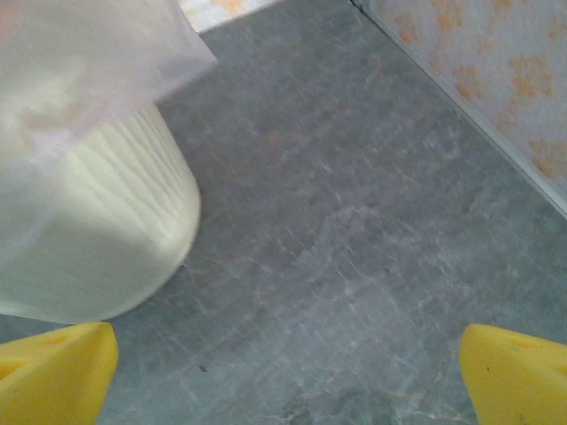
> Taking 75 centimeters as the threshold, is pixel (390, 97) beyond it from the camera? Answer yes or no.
No.
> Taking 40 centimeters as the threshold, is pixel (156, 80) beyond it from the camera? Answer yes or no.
No.
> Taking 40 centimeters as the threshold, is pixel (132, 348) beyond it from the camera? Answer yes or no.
No.
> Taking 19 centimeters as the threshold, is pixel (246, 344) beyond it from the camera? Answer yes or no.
Yes.
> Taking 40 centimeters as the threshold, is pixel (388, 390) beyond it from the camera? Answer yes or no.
No.
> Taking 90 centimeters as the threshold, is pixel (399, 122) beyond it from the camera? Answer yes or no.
No.
